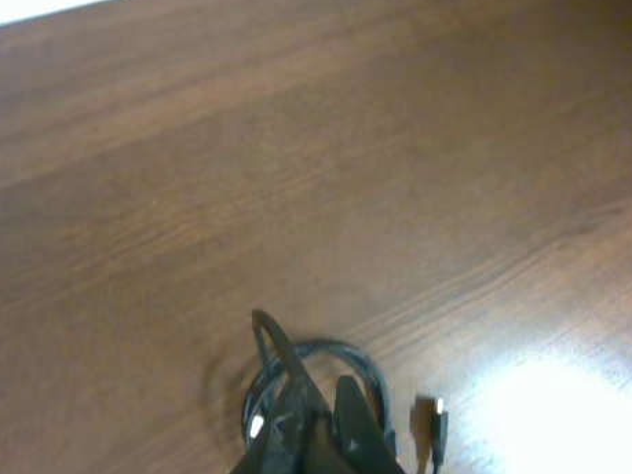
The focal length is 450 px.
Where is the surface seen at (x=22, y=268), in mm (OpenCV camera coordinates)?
(-233, 25, 360)

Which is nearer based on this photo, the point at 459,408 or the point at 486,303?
the point at 459,408

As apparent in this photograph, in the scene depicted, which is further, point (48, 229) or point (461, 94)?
point (461, 94)

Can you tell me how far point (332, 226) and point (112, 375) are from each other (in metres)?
0.22

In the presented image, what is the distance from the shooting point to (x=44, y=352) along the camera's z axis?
34.7 centimetres

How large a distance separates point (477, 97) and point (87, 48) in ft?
1.32

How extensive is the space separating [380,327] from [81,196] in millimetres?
283

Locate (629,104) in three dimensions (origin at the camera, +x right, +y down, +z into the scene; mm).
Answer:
(393, -166, 543)

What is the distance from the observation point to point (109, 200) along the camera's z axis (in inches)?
15.29

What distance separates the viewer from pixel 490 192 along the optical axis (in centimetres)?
46.5

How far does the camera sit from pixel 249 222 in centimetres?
40.6

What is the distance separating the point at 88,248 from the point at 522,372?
404 millimetres

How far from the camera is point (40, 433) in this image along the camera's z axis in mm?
331

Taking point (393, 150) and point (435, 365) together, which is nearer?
point (435, 365)

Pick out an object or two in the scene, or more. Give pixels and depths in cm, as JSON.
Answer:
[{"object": "coil", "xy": [350, 364], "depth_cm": 38.7}, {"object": "metal-tipped plug", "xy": [435, 411], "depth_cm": 38.9}]

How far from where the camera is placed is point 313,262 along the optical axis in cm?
40.7

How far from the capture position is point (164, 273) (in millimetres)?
380

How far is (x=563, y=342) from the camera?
433mm
